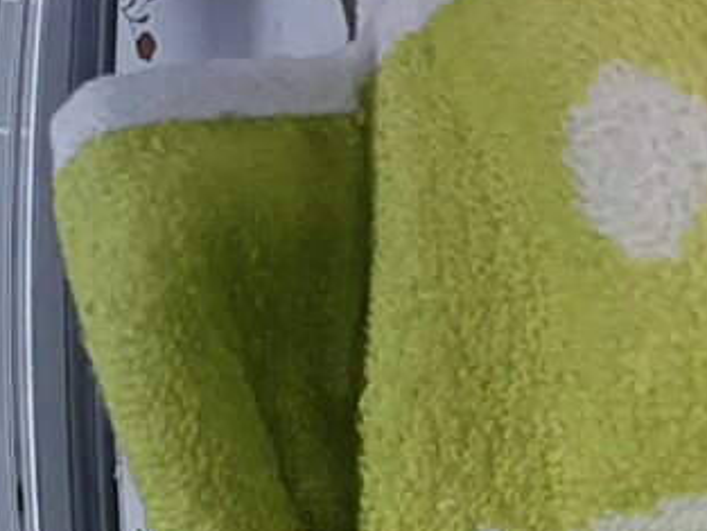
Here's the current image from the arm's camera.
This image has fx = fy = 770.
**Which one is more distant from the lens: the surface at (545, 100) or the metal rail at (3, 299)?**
the metal rail at (3, 299)

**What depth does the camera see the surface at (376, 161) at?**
0.084 m

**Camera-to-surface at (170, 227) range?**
0.077 m

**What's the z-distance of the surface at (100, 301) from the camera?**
0.076 m

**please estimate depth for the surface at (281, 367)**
0.082 m

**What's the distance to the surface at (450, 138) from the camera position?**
0.078 m

